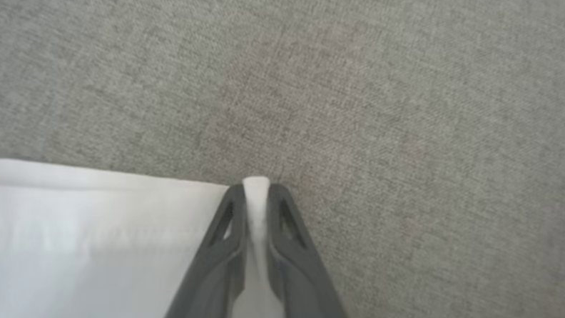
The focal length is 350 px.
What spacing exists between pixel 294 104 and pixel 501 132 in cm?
6.6

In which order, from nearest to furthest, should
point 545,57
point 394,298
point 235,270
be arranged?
1. point 235,270
2. point 394,298
3. point 545,57

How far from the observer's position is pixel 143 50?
100 millimetres

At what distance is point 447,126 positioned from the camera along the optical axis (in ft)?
0.358

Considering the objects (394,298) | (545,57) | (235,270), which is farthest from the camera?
(545,57)

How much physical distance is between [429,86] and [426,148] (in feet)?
0.066

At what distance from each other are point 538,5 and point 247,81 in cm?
10.8

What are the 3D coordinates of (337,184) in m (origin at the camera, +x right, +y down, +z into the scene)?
(0.016, 0.007, 0.101)

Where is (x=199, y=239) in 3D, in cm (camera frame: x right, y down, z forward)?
(-2.2, 2.1, 9.1)

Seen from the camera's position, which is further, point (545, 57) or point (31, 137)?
point (545, 57)

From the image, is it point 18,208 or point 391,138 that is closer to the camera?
point 18,208

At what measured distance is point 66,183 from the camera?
88 millimetres

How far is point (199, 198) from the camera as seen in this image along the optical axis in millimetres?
93

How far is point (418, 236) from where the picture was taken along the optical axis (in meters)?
0.102

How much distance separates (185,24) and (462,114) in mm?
89

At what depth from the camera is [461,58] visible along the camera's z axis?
11.4cm

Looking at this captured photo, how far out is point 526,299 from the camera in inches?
4.06

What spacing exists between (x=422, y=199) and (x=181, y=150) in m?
0.071

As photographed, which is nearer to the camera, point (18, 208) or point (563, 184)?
point (18, 208)

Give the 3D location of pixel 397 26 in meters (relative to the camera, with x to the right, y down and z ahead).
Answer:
(0.037, -0.043, 0.113)

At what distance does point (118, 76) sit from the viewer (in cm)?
9.7

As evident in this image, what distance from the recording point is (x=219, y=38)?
104 millimetres
